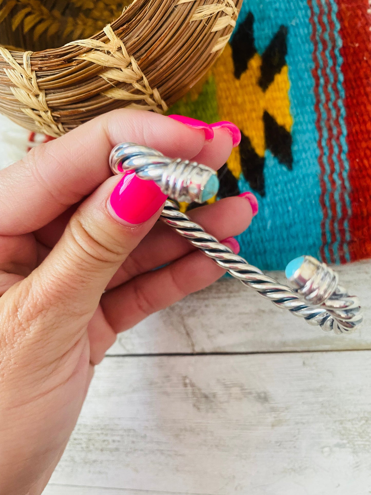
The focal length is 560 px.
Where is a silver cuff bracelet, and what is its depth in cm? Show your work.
Position in the image: (299, 271)
Edges: (115, 146), (352, 330)
Size in pixels = sqrt((352 - 115)^2 + (330 - 146)^2) = 300 px
Physical size ≈ 6.3 cm
Distance = focal length * physical size / size in pixels = 560 * 6.3 / 300 = 11.8 cm
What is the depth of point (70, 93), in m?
0.142
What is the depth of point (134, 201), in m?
0.128
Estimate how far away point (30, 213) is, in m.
0.143
